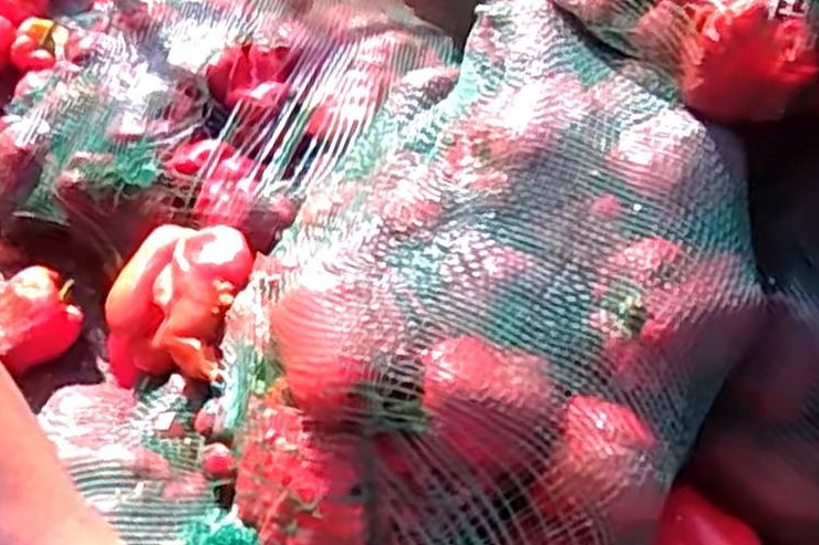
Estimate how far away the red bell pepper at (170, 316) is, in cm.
76.2
